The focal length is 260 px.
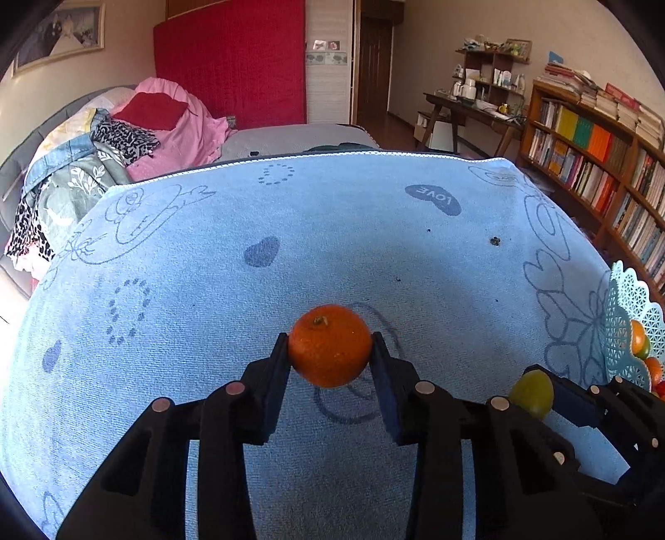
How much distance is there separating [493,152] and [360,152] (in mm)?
2149

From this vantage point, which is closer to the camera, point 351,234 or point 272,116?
point 351,234

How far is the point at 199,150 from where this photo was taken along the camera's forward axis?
4.002ft

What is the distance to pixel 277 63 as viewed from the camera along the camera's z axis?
6.495ft

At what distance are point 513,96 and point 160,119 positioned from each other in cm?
256.8

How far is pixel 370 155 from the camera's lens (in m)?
0.389

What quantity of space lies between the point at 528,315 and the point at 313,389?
0.184 metres

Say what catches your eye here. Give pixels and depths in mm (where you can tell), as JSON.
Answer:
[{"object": "bookshelf", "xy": [589, 165]}, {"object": "bed", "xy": [290, 138], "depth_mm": 1541}, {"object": "blue towel", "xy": [290, 249], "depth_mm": 216}]

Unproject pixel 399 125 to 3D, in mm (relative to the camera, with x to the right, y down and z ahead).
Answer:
(1140, -2434, 3580)

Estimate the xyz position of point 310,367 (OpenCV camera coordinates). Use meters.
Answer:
(-0.008, 0.039, 0.101)

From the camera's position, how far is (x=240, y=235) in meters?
0.227

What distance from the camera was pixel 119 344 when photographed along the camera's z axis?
140 millimetres

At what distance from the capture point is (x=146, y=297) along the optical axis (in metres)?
0.171

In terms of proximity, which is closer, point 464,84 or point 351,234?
point 351,234

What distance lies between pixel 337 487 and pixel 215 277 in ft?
0.560

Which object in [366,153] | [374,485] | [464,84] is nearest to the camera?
[374,485]

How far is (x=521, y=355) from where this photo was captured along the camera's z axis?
0.474 feet

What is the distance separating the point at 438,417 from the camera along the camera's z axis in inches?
2.41
